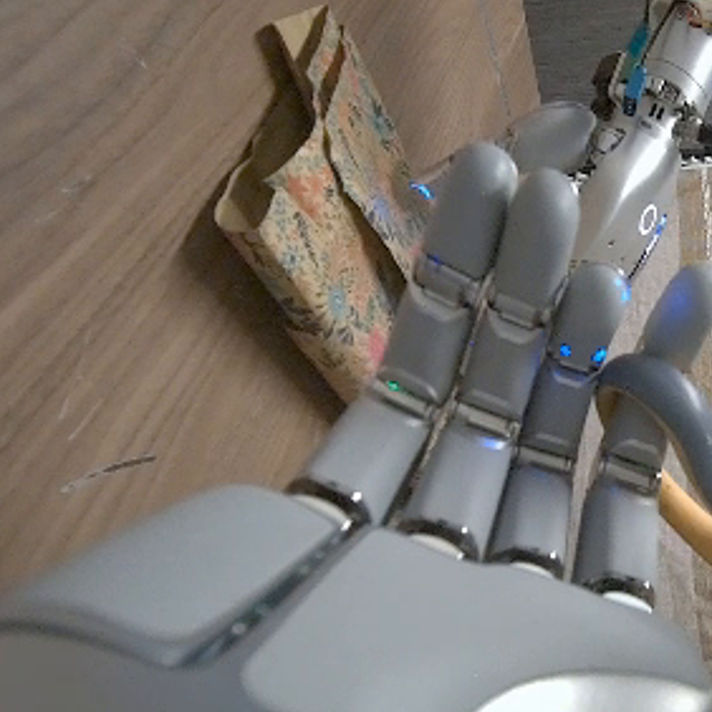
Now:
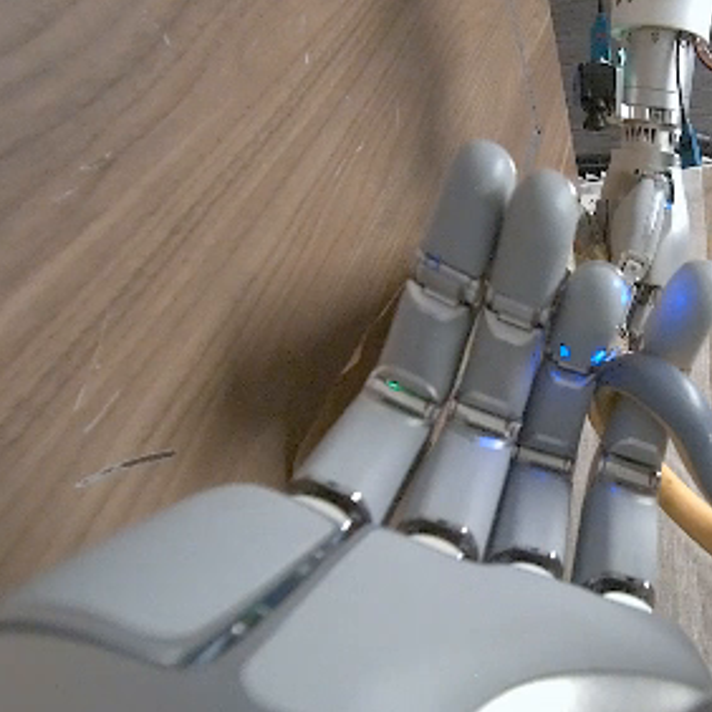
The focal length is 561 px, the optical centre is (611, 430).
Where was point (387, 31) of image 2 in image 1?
[359, 44]
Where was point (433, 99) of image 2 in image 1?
[405, 108]
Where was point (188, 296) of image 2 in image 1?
[166, 309]
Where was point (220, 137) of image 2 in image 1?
[196, 155]
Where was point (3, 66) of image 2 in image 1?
out of view
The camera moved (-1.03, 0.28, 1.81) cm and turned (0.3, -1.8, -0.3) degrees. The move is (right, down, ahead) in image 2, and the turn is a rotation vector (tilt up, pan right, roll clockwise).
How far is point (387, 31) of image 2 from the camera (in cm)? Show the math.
Same point in image 1: (359, 44)
Lens distortion: small, but non-square pixels can throw off triangulation
Estimated depth ≈ 39.8 cm
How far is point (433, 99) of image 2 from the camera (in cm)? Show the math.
Same point in image 1: (405, 108)
Lens distortion: small, but non-square pixels can throw off triangulation
Estimated depth ≈ 46.8 cm
